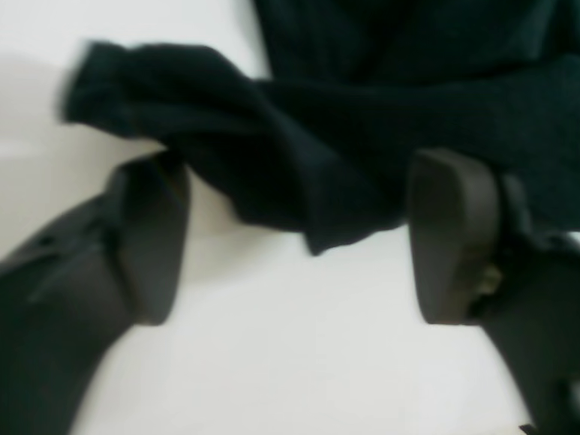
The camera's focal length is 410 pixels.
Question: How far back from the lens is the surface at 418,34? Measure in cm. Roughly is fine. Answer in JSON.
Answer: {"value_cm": 12}

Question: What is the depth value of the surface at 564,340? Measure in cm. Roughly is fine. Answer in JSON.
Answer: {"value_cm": 7}

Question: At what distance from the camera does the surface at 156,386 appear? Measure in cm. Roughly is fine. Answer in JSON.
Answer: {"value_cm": 14}

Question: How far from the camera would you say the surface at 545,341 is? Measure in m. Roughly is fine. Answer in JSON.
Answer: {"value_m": 0.07}

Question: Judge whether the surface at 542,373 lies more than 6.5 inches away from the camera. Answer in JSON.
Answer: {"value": false}

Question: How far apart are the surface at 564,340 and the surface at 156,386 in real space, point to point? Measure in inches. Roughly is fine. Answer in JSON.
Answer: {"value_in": 5}

